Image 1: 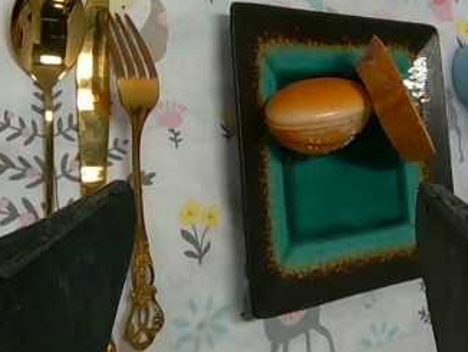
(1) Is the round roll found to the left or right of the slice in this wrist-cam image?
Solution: left
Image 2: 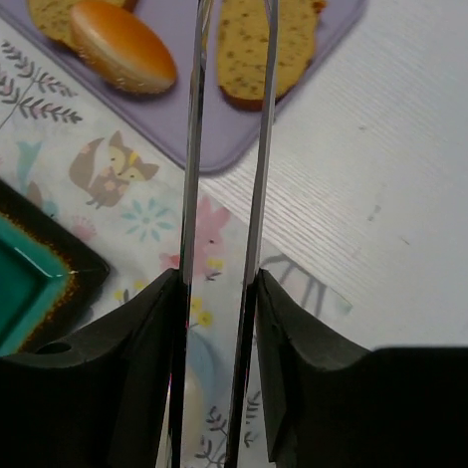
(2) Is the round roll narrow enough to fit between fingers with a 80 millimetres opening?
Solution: yes
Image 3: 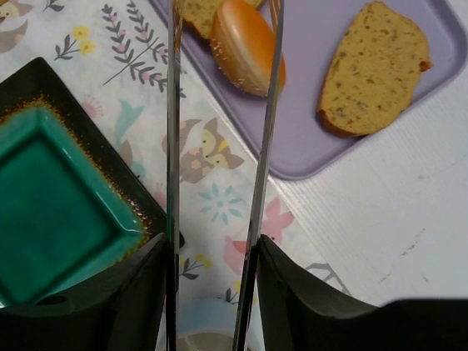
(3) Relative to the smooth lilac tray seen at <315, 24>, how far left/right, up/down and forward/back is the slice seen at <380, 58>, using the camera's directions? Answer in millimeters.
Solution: 50 to the right / 42 down / 22 back
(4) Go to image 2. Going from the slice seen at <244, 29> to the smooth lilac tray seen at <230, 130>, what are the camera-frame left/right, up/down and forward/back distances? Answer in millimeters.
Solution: 11 to the left / 73 down / 20 forward
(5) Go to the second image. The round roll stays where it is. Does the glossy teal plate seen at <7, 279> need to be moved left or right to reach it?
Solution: right
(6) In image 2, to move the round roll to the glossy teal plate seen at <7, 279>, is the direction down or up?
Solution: down
